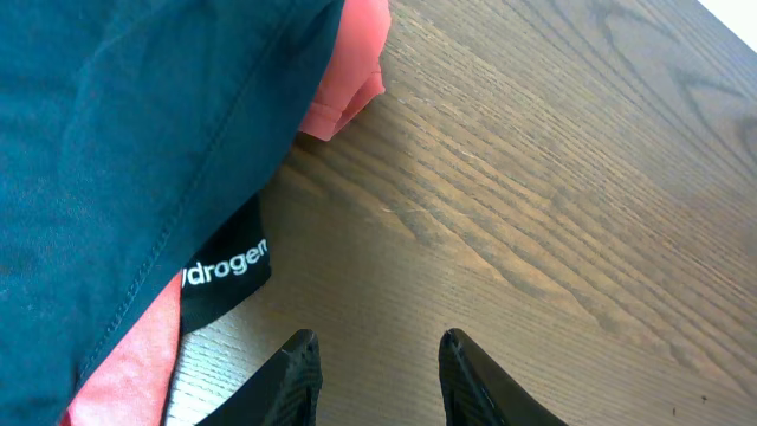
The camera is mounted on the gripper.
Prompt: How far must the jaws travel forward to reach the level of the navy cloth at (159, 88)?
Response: That'd be 0.088 metres.

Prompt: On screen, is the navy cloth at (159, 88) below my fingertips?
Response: No.

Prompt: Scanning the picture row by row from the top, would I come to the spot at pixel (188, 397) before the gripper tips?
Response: No.

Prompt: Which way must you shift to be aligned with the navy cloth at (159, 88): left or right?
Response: Confirmed: left.

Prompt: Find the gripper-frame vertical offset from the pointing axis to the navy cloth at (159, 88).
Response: Roughly 0.050 metres up.

